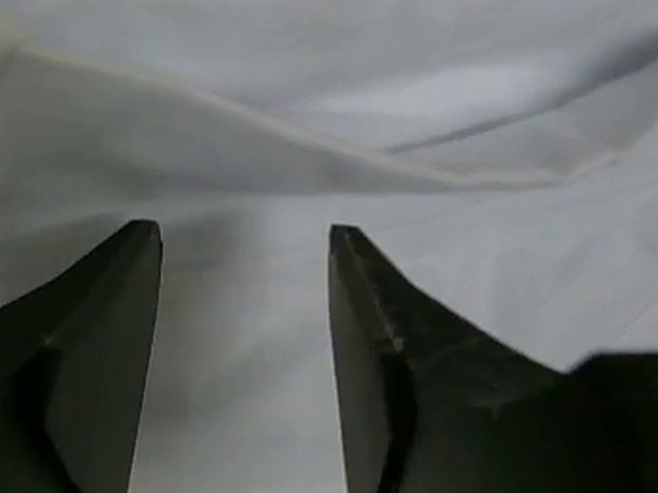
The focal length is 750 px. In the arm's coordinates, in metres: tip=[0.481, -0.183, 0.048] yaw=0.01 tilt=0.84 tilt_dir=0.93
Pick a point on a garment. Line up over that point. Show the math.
Garment: at (536, 131)
Going straight down, the gripper lands at: (194, 213)
Gap right in the image ≈ 0.104 m
Gap up in the image ≈ 0.008 m
Image right, in the arm's axes = (cos(yaw), sin(yaw)) = (cos(0.01), sin(0.01)) = (1.000, 0.010)
Image up, in the arm's axes = (-sin(yaw), cos(yaw)) = (-0.010, 1.000)
Move = gap right · image right + gap up · image up = 0.104 · (1.000, 0.010) + 0.008 · (-0.010, 1.000) = (0.104, 0.009) m
New position = tip + move = (0.481, -0.183) + (0.104, 0.009) = (0.585, -0.174) m
Distance to move = √(0.104² + 0.009²) = 0.104 m
Already lined up (within 0.02 m)? 0.104 ≥ 0.02, so no
